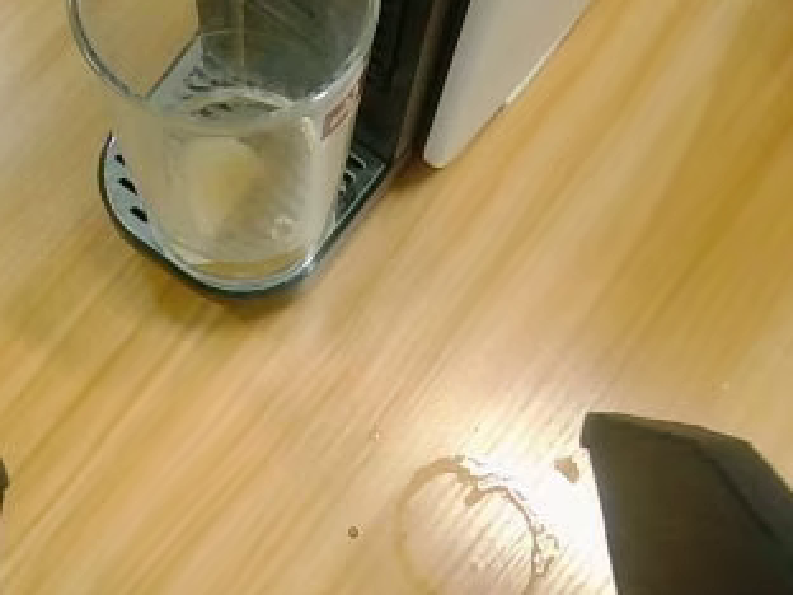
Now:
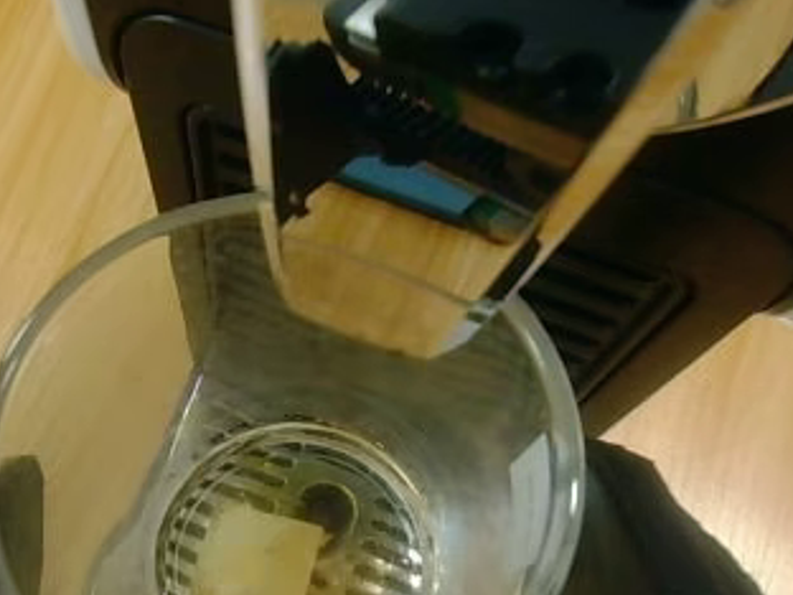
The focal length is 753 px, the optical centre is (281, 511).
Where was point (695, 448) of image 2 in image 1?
[537, 196]
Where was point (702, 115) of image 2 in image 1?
out of view
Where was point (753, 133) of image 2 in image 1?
out of view
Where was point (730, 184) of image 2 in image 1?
out of view
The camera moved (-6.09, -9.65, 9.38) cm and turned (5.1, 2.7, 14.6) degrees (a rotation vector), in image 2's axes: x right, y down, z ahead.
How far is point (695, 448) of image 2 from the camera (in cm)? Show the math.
In image 1: (537, 196)
Lens distortion: small
With the camera's turn undone = (537, 196) rotated by (-5.1, -2.7, -14.6) degrees = (415, 228)
Disparity in x = 415 − 695 = -280 px
Pixels from centre = 415 − 281 = 134 px
Depth = (focal length × move right − pixels from centre × move ahead) / disparity = (753 × (-6.09) − 134 × 9.38) / (-280) = (-4585.77 − 1256.92) / (-280) = -5842.69 / (-280) = 20.9 cm
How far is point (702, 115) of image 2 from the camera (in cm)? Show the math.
In image 1: out of view, so can't triangulate
Estimated depth ≈ 7.0 cm
